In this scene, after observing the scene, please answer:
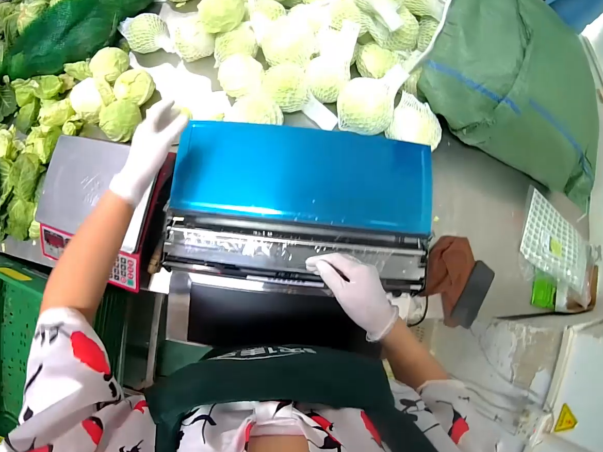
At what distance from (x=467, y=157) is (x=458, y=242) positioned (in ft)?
0.774

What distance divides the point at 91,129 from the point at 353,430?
2.911ft

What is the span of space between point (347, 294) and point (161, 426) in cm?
26.8

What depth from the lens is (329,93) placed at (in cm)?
69.2

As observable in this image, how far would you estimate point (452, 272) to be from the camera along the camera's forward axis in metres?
0.726

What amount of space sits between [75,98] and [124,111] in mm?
162

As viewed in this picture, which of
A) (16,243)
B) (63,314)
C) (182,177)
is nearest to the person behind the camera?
(63,314)

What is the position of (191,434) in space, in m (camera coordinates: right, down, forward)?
(-0.080, 0.172, 0.206)

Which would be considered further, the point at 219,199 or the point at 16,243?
the point at 16,243

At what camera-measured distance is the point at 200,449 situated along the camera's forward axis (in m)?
0.192

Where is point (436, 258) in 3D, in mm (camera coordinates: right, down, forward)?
(332, 81, 724)

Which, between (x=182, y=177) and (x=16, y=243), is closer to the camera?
(x=182, y=177)

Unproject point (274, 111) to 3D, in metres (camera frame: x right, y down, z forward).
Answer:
(-0.053, -0.246, 0.654)

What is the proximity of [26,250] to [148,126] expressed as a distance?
634 mm

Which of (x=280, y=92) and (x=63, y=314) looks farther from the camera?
(x=280, y=92)

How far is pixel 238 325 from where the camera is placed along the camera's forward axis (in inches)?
23.58

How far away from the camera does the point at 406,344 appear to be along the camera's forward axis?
401 mm

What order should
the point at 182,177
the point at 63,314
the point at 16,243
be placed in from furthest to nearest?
the point at 16,243 → the point at 182,177 → the point at 63,314

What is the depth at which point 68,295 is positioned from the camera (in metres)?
0.306

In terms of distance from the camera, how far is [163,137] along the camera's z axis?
405 mm

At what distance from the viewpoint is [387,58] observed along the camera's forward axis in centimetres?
67.8

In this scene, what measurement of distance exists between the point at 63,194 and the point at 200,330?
17.24 inches

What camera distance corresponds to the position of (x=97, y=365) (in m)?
0.237
